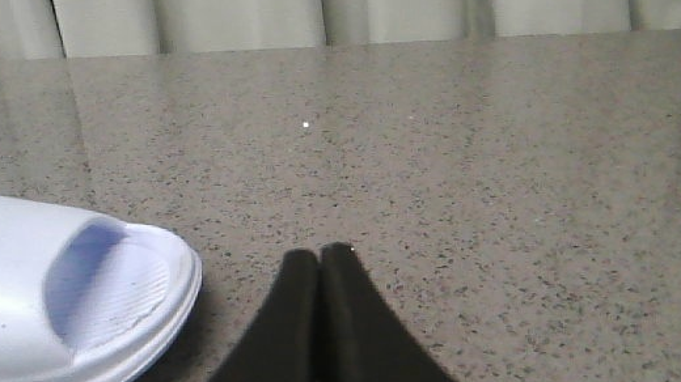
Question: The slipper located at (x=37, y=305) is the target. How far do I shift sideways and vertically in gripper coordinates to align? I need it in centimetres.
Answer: 9.2cm to the left and 6.0cm down

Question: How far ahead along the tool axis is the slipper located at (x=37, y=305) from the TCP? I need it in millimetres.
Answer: ~80mm

